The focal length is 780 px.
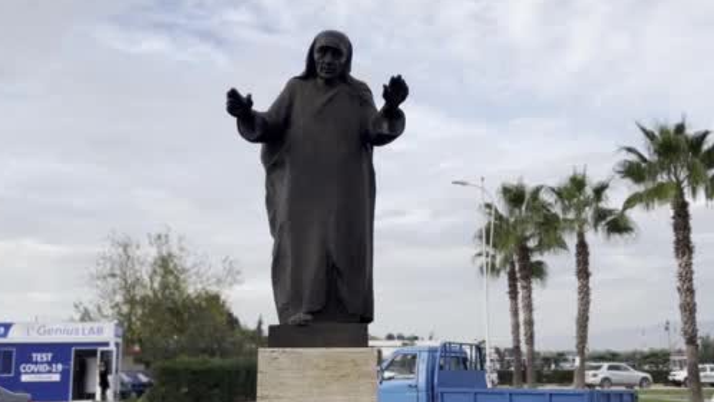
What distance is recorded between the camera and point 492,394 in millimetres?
12296

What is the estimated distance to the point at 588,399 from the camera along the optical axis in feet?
37.6

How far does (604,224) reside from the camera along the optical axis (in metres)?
27.3

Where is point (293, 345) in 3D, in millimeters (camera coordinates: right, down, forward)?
(-430, 970, 5242)

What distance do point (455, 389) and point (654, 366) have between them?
4507cm

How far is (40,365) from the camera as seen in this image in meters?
24.9

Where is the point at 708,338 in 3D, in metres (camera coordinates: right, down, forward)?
(31.08, 12.09, 69.16)

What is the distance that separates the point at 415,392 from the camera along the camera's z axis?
1302 centimetres

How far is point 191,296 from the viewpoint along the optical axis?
133 feet

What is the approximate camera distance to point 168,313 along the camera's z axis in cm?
4027

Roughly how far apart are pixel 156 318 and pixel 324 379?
121 feet

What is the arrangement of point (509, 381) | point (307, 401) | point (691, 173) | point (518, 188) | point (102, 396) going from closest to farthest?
point (307, 401) < point (691, 173) < point (102, 396) < point (518, 188) < point (509, 381)

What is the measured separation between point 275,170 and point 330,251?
80cm

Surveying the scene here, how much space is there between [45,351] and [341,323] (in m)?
22.3

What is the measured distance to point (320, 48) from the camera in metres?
5.62

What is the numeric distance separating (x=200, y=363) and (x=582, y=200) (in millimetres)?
15343

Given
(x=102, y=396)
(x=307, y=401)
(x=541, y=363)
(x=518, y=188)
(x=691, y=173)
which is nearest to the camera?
(x=307, y=401)

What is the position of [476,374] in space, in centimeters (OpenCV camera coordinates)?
(218, 315, 1422)

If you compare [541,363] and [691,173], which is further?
[541,363]

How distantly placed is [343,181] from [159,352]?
3215 cm

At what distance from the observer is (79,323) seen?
82.4 ft

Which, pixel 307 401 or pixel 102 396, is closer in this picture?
pixel 307 401
